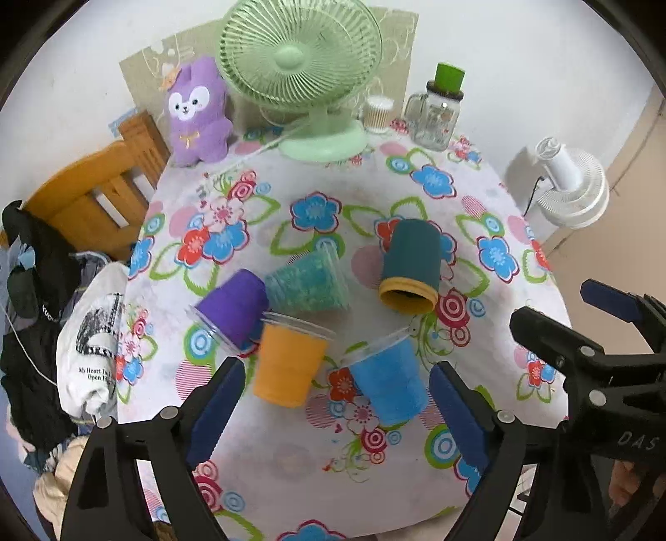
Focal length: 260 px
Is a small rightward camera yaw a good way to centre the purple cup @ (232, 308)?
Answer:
no
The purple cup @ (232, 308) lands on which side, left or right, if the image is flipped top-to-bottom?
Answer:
left
